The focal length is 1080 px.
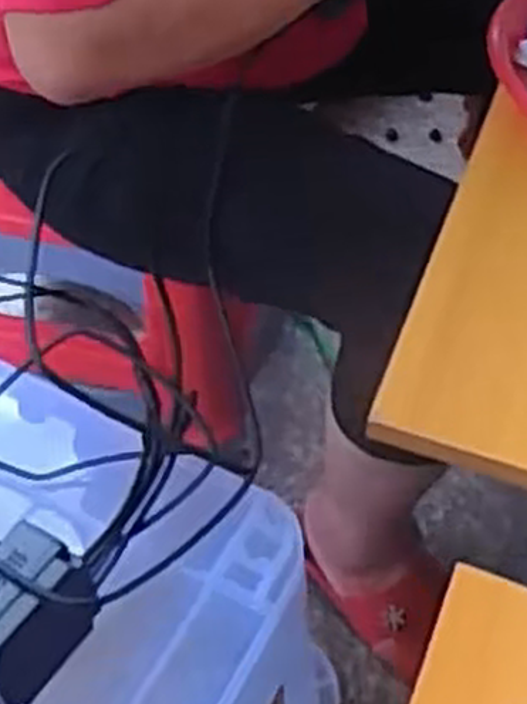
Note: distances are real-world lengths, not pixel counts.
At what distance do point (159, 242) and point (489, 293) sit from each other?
0.25m

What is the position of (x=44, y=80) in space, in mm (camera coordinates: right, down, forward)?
(-117, -146, 578)

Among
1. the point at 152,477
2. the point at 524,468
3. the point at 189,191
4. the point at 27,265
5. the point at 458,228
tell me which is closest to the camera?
the point at 524,468

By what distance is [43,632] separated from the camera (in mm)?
702

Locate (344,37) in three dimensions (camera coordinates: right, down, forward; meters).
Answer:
(0.056, -0.219, 0.732)

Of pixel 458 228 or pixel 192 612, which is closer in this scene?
pixel 458 228

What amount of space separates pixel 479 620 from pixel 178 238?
0.35m

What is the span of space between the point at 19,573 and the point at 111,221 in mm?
227

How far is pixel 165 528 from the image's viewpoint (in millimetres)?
743

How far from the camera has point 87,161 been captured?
27.69 inches

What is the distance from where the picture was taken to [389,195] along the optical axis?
2.117 feet

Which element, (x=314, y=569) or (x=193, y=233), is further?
(x=314, y=569)

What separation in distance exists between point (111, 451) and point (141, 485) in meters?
0.04

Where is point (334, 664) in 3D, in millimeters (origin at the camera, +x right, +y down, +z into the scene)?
(62, 259, 955)

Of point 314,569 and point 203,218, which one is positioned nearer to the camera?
point 203,218

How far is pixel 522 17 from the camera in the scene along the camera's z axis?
70.3 cm

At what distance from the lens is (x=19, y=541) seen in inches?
26.58

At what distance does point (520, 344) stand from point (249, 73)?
0.28 m

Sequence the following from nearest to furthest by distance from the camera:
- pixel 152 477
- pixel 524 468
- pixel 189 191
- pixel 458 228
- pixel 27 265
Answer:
pixel 524 468 → pixel 458 228 → pixel 189 191 → pixel 152 477 → pixel 27 265

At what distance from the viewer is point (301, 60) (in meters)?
0.72

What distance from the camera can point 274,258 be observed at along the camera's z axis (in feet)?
2.25

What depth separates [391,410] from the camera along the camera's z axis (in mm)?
520

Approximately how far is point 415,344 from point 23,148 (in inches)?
13.11
